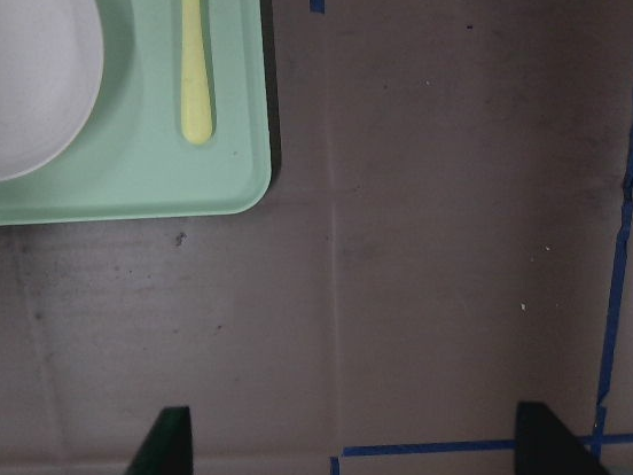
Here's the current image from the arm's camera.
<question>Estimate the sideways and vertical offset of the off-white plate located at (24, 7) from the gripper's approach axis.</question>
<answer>Left by 21.3 cm, up by 18.7 cm.</answer>
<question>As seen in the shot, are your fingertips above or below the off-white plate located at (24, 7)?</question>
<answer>Below.</answer>
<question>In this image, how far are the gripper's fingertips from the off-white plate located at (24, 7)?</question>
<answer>36.2 cm.</answer>
